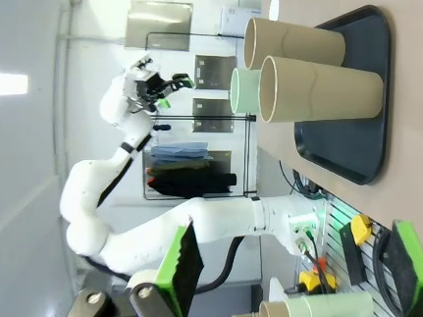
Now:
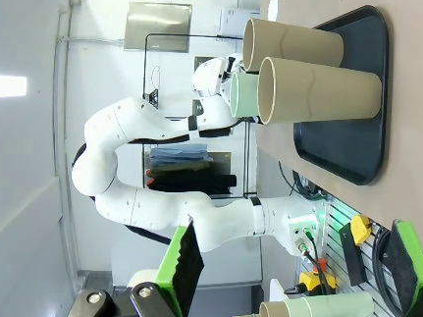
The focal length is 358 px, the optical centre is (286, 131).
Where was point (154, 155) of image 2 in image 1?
[154, 153]
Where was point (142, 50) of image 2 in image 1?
[143, 49]
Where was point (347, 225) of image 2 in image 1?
[348, 224]
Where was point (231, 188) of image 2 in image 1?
[230, 187]
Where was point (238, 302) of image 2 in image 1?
[238, 301]
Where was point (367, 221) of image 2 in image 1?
[367, 220]
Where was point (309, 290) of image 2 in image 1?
[309, 289]
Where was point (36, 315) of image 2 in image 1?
[35, 314]
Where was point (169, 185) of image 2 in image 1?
[169, 184]
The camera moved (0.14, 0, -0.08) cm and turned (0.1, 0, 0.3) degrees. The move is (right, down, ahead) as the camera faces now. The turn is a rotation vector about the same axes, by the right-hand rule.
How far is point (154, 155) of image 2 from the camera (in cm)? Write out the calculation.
Same point in image 1: (154, 153)
Lens distortion: too large to triangulate
Depth ≈ 400.5 cm
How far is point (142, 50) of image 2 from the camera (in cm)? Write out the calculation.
Same point in image 1: (143, 49)
Lens distortion: too large to triangulate
Depth ≈ 408.8 cm
